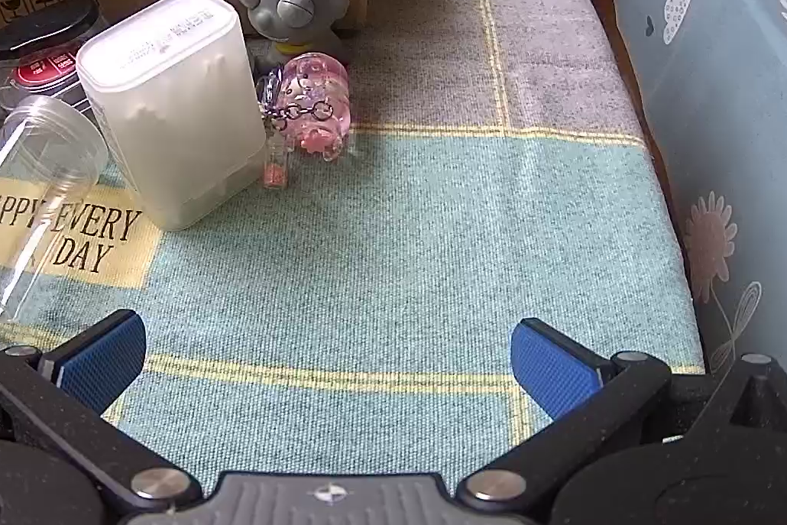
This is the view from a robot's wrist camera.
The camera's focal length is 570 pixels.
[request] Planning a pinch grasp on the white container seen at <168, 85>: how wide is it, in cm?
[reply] 6 centimetres.
